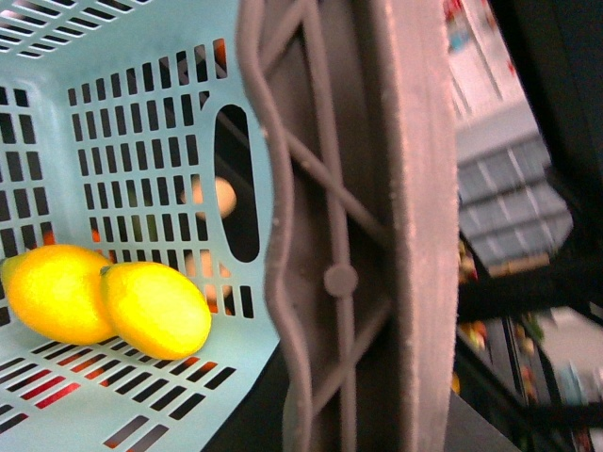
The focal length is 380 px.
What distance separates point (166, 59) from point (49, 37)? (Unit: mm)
~78 millimetres
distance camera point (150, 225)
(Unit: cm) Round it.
~29 centimetres
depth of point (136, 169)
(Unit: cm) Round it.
~29 centimetres
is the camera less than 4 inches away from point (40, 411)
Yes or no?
no
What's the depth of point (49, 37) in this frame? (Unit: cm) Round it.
~25 centimetres
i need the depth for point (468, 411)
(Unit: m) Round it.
~0.07 metres
